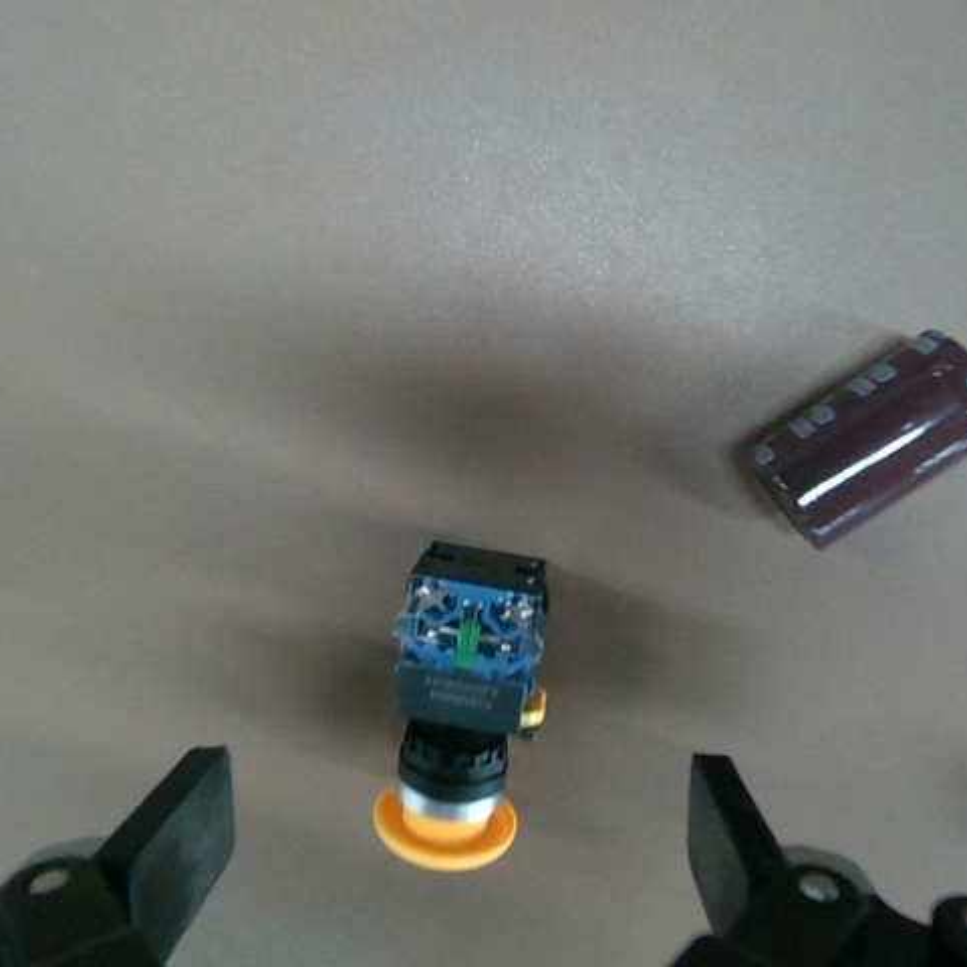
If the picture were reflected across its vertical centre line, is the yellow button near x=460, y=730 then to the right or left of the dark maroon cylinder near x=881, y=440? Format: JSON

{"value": "right"}

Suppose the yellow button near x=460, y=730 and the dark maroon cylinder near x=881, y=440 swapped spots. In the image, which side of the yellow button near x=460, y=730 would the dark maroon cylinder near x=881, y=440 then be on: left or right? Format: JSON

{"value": "left"}

